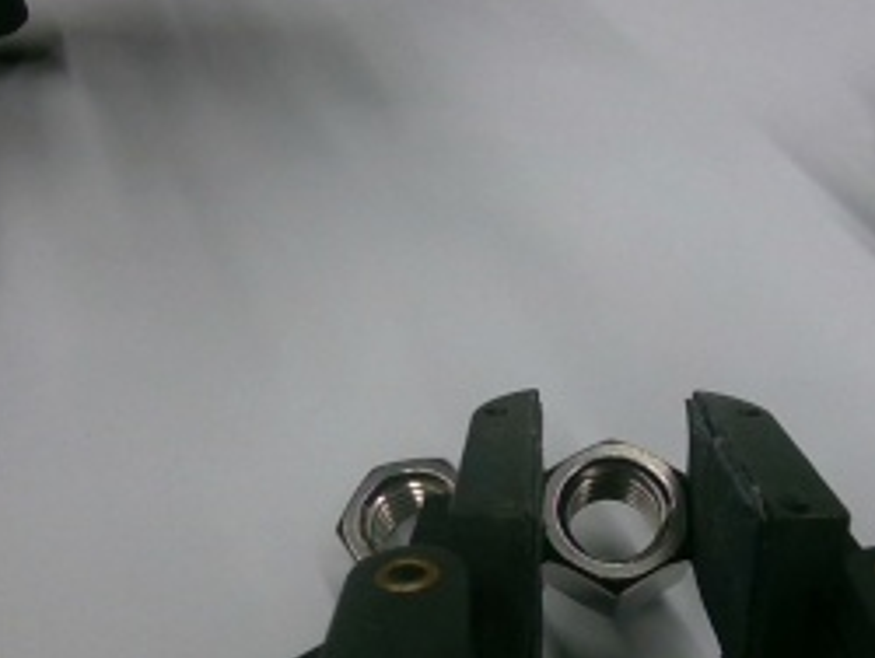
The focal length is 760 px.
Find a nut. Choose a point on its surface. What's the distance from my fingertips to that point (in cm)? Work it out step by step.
Where the fingertips would meet: pixel (612, 452), depth ≈ 11.2 cm
Nut: pixel (400, 484), depth ≈ 10.6 cm
Ahead = object depth − fingertip depth = 10.6 − 11.2 = -0.6 cm
Right of the fingertips ≈ -3.0 cm
Down from the fingertips ≈ 0.4 cm
Straight-line distance = √(ahead² + right² + down²) = √((-0.6)² + (-3.0)² + 0.4²) = 3.1 cm
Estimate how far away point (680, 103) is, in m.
0.19
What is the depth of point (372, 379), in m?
0.15
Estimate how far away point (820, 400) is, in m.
0.14
